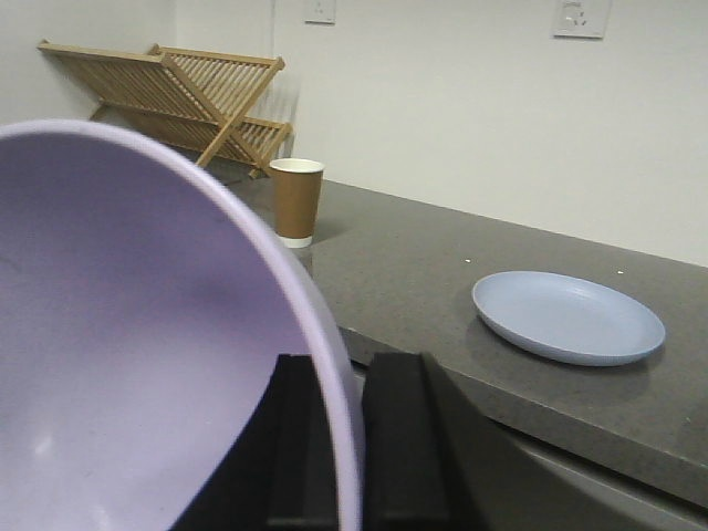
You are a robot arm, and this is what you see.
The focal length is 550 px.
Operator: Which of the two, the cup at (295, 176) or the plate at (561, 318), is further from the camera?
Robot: That's the cup.
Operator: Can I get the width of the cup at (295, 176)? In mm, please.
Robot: 69 mm or so.
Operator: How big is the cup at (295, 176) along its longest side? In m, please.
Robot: Roughly 0.152 m at its longest.
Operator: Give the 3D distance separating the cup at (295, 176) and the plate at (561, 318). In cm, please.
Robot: ~43.4 cm
